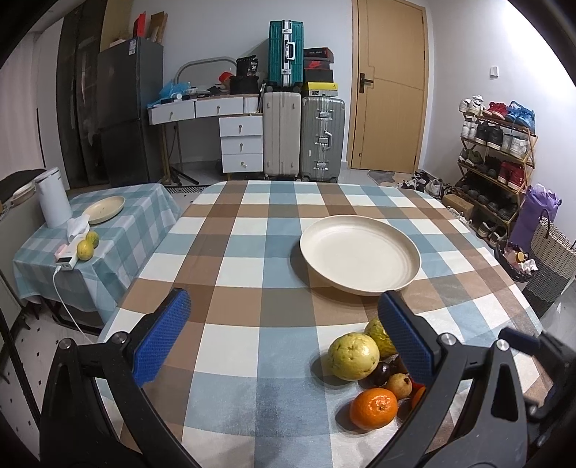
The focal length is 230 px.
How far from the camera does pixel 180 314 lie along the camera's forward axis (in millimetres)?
96

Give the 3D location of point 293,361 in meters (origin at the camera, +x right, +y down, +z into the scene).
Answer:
(0.006, 0.133, 0.208)

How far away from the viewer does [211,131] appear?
1.982 m

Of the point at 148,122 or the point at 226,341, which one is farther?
the point at 148,122

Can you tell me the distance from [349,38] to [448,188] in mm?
1751

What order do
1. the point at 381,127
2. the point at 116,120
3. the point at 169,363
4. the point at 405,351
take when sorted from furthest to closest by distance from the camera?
the point at 381,127, the point at 116,120, the point at 169,363, the point at 405,351

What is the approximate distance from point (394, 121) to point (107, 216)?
258.5 centimetres

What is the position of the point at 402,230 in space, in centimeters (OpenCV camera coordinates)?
(24.1, -0.6, 43.2)

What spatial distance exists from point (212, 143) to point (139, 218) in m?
1.654

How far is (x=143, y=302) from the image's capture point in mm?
252

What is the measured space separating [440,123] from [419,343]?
2693 millimetres

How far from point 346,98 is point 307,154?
2.787 feet

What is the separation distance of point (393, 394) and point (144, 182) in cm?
220.0

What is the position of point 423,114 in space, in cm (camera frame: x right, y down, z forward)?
(156.0, -134.4, 196.9)

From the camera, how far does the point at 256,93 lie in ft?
4.985

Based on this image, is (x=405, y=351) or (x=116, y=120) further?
(x=116, y=120)

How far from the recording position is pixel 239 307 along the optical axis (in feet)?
0.875

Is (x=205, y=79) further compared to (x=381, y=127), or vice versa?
(x=381, y=127)

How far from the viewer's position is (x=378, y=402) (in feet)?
0.446

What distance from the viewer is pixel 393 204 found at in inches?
21.09

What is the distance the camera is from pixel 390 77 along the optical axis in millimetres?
1766

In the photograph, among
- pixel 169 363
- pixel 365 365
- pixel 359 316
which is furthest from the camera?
pixel 359 316

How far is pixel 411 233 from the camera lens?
422 millimetres
